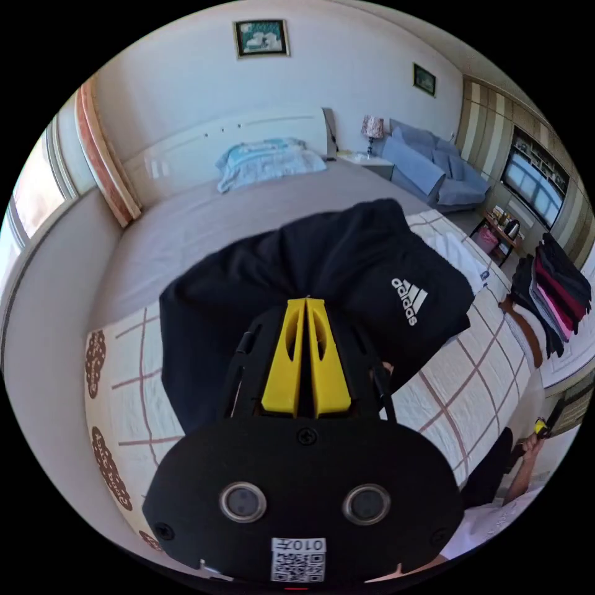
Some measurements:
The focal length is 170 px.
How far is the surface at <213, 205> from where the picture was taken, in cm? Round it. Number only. 104
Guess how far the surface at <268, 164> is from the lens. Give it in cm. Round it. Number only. 115
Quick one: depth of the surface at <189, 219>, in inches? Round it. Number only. 38
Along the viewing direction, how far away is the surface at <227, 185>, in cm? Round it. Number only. 114
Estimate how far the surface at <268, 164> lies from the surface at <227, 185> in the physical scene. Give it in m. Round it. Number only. 0.37
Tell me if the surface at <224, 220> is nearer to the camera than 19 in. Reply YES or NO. NO
